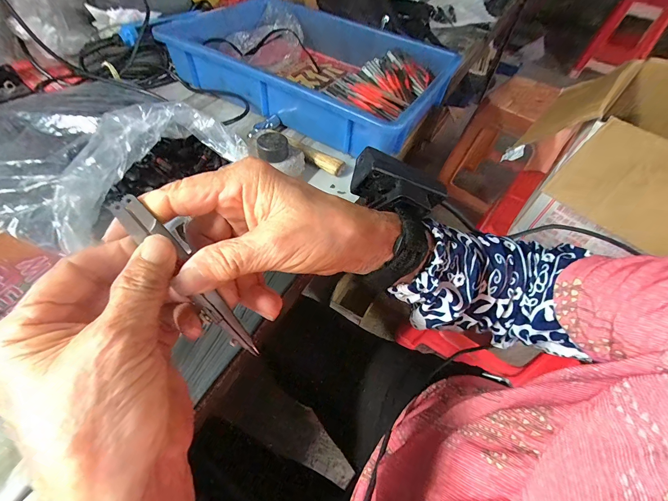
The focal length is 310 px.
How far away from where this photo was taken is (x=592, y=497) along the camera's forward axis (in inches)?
5.86

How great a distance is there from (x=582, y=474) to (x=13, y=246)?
0.500m

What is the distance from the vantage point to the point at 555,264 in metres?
0.254

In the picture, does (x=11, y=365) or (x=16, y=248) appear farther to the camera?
(x=16, y=248)

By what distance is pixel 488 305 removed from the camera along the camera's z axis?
26.4cm

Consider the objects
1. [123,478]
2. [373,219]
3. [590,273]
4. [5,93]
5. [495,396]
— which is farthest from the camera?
[5,93]

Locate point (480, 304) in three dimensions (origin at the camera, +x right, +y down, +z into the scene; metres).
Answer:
(0.126, 0.046, 0.264)

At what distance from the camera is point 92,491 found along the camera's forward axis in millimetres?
102

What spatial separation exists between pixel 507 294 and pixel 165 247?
0.850 feet

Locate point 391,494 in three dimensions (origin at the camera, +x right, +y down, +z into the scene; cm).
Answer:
(5.0, 21.1, 26.6)

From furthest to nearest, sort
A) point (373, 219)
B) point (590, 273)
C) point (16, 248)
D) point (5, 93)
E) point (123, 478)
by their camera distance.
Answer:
point (5, 93)
point (16, 248)
point (590, 273)
point (373, 219)
point (123, 478)

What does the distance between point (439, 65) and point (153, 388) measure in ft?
2.092

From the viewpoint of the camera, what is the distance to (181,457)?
0.444 ft

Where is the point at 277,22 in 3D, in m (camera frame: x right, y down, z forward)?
(-0.113, -0.458, 0.620)

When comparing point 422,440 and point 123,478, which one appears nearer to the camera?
point 123,478

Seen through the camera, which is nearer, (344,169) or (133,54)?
(344,169)

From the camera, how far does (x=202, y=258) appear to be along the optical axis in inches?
6.26

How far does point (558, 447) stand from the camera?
17.7 cm

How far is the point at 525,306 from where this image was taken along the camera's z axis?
260 mm

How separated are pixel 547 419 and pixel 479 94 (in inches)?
79.11

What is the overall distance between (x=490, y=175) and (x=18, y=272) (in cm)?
161.0

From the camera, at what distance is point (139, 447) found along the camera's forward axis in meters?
0.114
